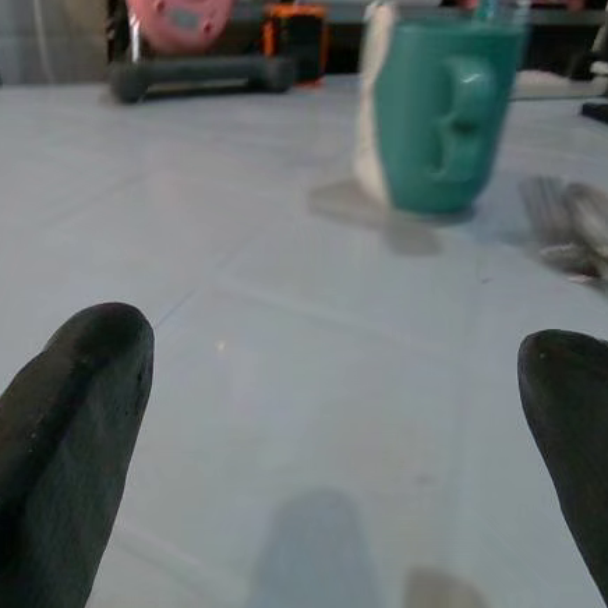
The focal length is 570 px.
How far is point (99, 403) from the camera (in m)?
0.074
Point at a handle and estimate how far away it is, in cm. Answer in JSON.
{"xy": [462, 126], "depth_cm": 24.4}
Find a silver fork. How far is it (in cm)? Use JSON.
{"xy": [561, 250], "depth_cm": 26.8}
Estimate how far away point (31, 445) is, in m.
0.061
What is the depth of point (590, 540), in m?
0.079
